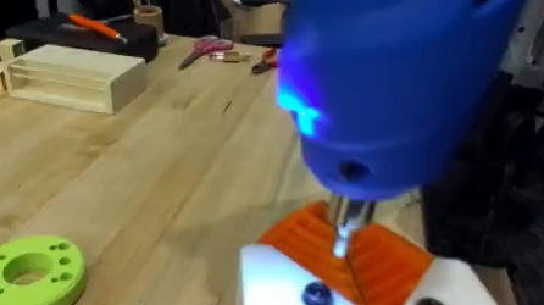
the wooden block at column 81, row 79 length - 21 cm
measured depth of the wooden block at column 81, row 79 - 65 cm
